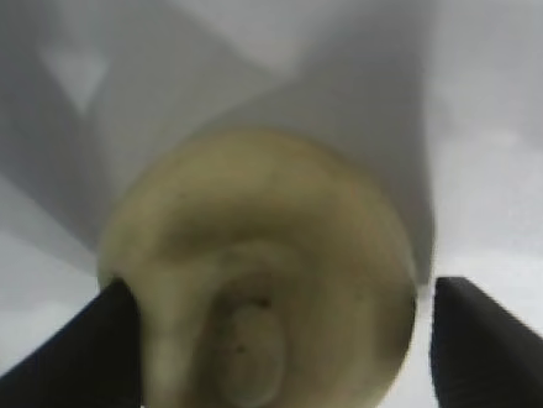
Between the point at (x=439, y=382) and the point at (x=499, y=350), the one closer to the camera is the point at (x=499, y=350).
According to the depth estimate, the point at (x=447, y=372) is 0.11 metres from the camera.
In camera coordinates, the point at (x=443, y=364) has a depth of 0.11 metres.
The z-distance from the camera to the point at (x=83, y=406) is 0.09 metres.
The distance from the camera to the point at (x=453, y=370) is 0.11 metres.
